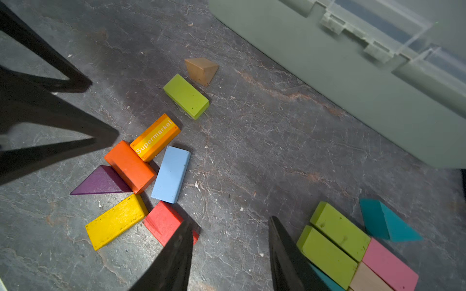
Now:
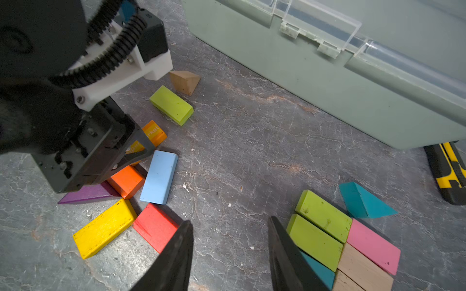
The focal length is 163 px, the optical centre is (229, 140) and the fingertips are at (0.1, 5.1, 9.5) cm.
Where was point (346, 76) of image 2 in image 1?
[391, 83]
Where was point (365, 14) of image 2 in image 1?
[437, 15]
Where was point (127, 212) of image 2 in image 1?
[138, 208]
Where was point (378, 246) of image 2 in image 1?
[394, 269]
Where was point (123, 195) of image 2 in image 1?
[134, 190]
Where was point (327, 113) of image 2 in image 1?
[356, 118]
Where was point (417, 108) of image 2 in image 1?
out of view
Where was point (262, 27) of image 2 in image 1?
[298, 15]
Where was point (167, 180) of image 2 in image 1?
[179, 179]
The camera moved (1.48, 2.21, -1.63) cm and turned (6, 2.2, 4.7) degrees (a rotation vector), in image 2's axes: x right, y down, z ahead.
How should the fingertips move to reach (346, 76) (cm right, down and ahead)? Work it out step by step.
Match in image 1: (391, 83)
Lens distortion: small
With the camera's turn undone = (391, 83) rotated by (-6, -2.2, -4.7) degrees = (370, 91)
Disparity in x = 370 - 346 = 24 px
Pixels from centre = 370 - 229 = 141 px
Depth = (focal length × move right - pixels from centre × move ahead) / disparity = (163 × 1.48 - 141 × (-1.63)) / 24 = (241.24 - (-229.83)) / 24 = 471.07 / 24 = 19.6 cm
Right of the camera ≈ 14.1 cm
Down from the camera ≈ -7.2 cm
From the fingertips = (right, down, depth) - fingertips = (14.1, -7.2, 19.6) - (0.1, 5.1, 9.5) = (14.0, -12.3, 10.1) cm
Between the fingers? no
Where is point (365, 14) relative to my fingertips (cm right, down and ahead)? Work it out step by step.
Match in image 1: (437, 15)
Lens distortion: small
With the camera's turn undone = (437, 15) rotated by (-6, -2.2, -4.7) degrees = (399, 31)
Disparity in x = 399 - 365 = 34 px
Pixels from centre = 399 - 229 = 170 px
Depth = (focal length × move right - pixels from centre × move ahead) / disparity = (163 × 1.48 - 170 × (-1.63)) / 34 = (241.24 - (-277.1)) / 34 = 518.34 / 34 = 15.2 cm
Right of the camera ≈ 12.8 cm
Down from the camera ≈ -11.0 cm
From the fingertips = (right, down, depth) - fingertips = (12.8, -11.0, 15.2) - (0.1, 5.1, 9.5) = (12.7, -16.1, 5.7) cm
Between the fingers? no
